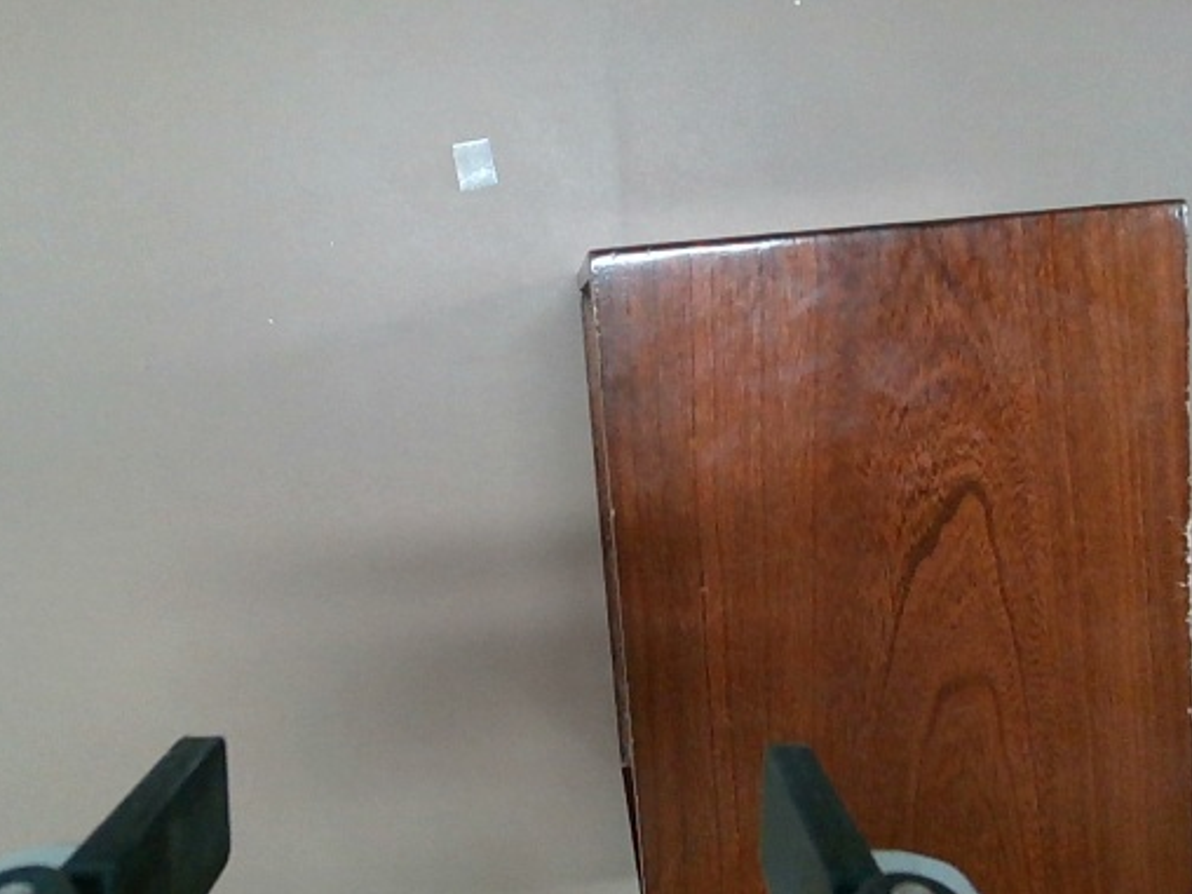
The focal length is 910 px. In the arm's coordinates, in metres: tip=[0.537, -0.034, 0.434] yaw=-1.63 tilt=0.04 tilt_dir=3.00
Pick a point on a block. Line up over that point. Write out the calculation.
Block: pixel (892, 447)
Where the gripper would land: (541, 426)
Gap right in the image ≈ 0.156 m
Gap up in the image ≈ 0.017 m (as if seen from straight overhead; perspective puts the point's pixel below the landing spot)
Image right, in the arm's axes = (cos(yaw), sin(yaw)) = (cos(-1.63), sin(-1.63)) = (-0.059, -0.998)
Image up, in the arm's axes = (-sin(yaw), cos(yaw)) = (0.998, -0.059)
Move = gap right * image right + gap up * image up = 0.156 * (-0.059, -0.998) + 0.017 * (0.998, -0.059) = (0.008, -0.157) m
Goal = tip + move = (0.537, -0.034) + (0.008, -0.157) = (0.545, -0.191) m
Length of the move = sqrt(0.008^2 + (-0.157)^2) = 0.157 m
Lined up to begin with (within 0.02 m)? 0.157 >= 0.02, so no
